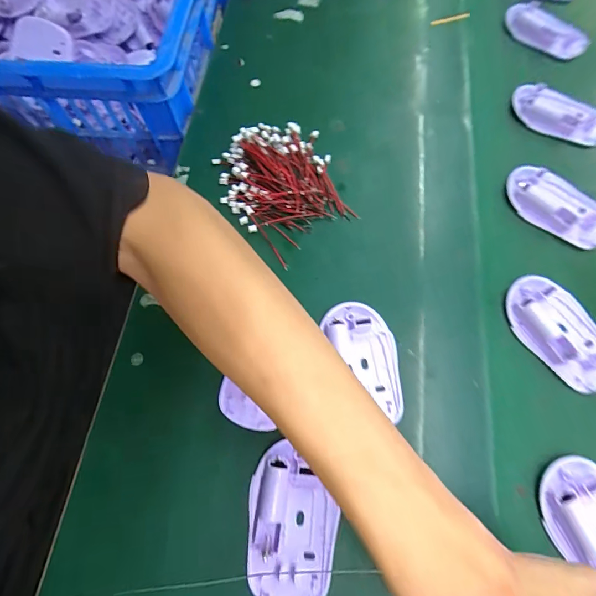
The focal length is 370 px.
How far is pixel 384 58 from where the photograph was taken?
16.35 inches

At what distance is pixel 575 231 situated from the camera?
1.101 feet

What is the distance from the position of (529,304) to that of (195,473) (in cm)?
29.2

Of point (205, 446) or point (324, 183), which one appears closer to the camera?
point (205, 446)

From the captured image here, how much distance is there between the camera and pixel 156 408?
1.005 feet

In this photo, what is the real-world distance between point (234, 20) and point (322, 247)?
0.348 meters

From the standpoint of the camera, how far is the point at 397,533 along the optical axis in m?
0.168

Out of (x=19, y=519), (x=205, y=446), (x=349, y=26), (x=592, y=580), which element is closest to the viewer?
(x=592, y=580)

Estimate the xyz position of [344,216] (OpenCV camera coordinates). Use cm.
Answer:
(4.4, -7.9, 35.0)

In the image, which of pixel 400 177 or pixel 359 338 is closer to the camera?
pixel 359 338

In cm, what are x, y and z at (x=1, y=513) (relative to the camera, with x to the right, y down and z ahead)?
(-25.5, 18.3, 33.5)

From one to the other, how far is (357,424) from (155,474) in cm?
18.1

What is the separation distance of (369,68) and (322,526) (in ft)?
1.477

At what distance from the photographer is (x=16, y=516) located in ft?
1.119

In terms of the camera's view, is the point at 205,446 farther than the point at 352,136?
No

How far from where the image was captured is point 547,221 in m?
0.342

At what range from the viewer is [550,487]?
0.910 ft

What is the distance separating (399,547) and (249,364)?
0.325 ft

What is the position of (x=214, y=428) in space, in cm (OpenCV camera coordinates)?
(-6.4, 9.9, 29.9)

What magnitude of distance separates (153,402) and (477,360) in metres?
0.266

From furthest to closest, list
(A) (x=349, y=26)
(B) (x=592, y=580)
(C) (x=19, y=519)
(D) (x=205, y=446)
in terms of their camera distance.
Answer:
(A) (x=349, y=26)
(C) (x=19, y=519)
(D) (x=205, y=446)
(B) (x=592, y=580)

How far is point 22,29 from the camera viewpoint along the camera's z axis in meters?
0.366

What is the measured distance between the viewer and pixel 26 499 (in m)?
0.343
